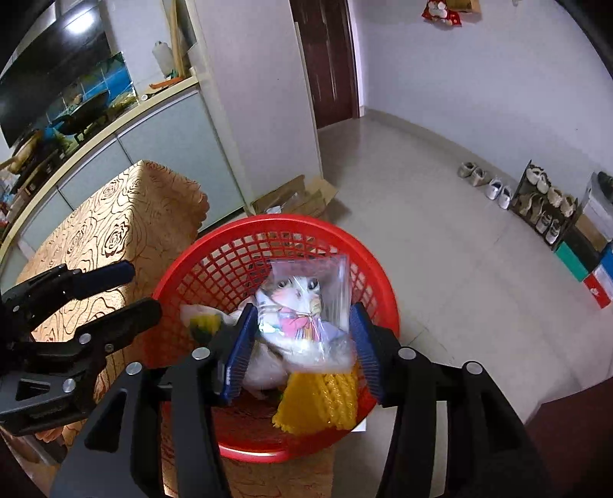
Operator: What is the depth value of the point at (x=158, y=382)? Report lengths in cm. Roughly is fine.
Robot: Roughly 6 cm
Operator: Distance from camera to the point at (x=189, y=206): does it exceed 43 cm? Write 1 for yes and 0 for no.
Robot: 1
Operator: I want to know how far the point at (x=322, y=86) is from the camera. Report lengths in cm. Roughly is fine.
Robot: Roughly 156 cm
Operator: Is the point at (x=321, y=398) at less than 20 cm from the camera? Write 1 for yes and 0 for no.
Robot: 1
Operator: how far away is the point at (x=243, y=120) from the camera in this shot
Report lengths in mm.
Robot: Roughly 667 mm
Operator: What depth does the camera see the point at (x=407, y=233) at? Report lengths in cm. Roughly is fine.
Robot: Roughly 101 cm
